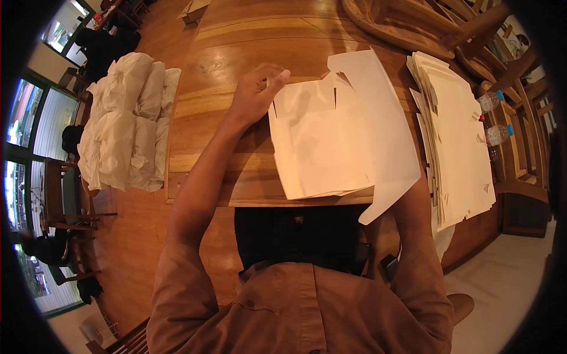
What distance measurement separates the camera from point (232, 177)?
343 mm

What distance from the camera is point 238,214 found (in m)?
0.564

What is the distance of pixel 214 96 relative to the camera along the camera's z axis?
0.367m

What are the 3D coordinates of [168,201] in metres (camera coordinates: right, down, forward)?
(-0.259, 0.060, 0.346)

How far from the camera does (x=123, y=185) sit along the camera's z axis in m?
0.345

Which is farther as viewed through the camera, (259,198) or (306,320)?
(259,198)

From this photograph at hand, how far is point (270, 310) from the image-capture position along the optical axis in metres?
0.219

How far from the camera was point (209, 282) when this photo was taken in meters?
0.255

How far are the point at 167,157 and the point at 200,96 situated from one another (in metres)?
0.163

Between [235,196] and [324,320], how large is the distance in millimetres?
270

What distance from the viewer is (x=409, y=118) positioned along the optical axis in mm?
342

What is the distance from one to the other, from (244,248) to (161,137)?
46.1 cm

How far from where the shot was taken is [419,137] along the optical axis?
0.331 meters

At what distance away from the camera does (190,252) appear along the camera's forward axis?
0.877 ft

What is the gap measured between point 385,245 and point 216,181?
0.628m

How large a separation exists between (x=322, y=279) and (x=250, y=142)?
30.1cm

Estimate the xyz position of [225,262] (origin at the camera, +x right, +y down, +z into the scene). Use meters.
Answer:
(-0.398, 0.592, 1.081)

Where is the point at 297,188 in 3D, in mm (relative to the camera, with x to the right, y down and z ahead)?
(24, 25, 330)

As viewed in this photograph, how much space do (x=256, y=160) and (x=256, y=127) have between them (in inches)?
2.73
